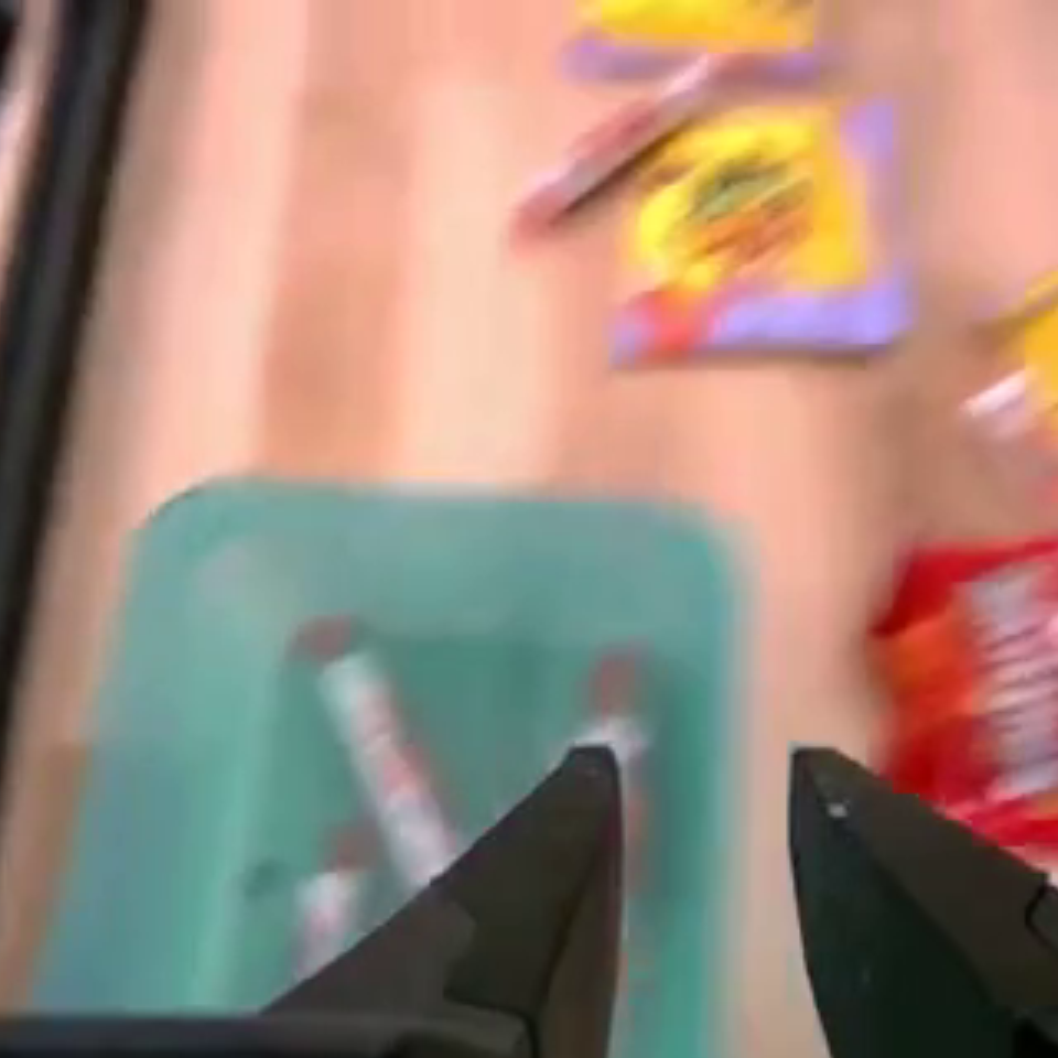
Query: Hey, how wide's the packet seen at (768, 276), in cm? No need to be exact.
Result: ~8 cm
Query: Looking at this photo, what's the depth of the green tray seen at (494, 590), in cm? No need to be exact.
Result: ~25 cm
